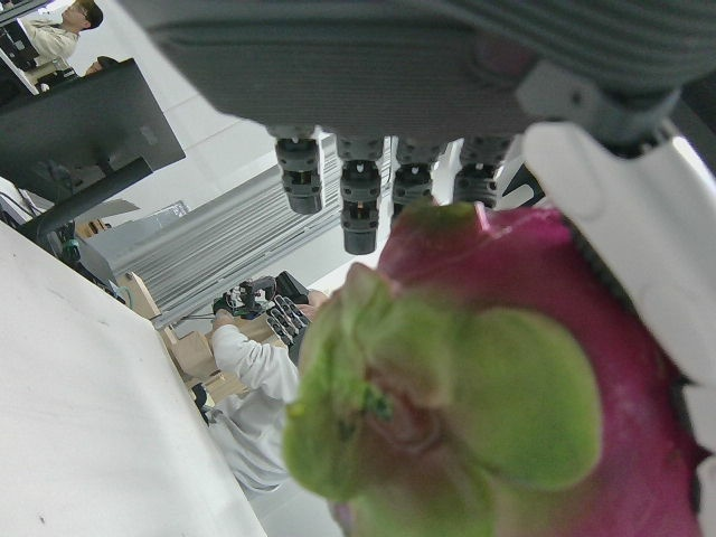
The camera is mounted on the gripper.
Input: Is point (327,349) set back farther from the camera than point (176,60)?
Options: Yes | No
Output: Yes
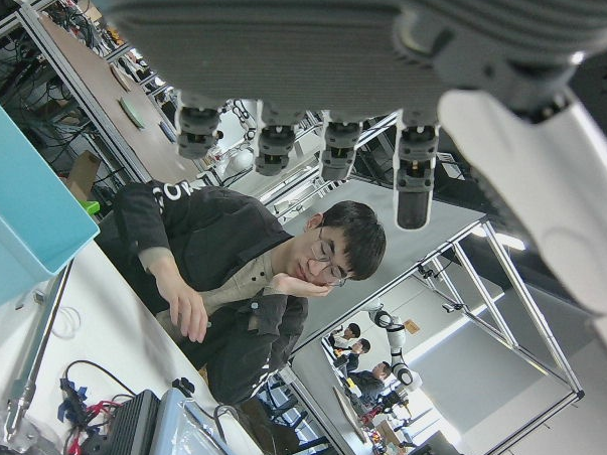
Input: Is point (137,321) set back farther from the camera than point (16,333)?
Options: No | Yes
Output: Yes
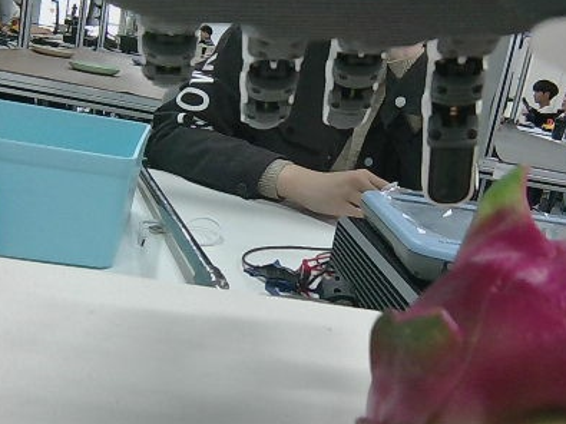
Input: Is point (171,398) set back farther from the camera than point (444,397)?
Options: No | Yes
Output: Yes
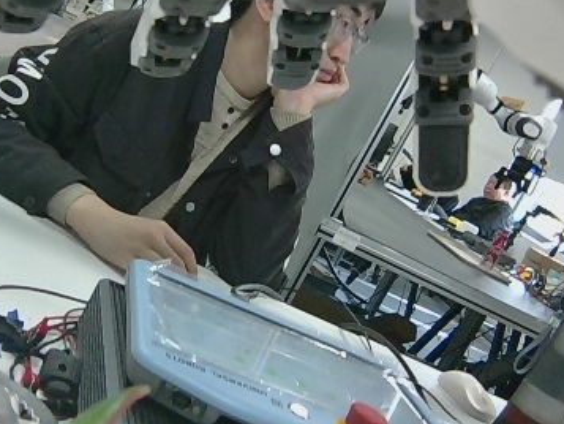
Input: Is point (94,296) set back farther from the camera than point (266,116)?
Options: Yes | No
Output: No
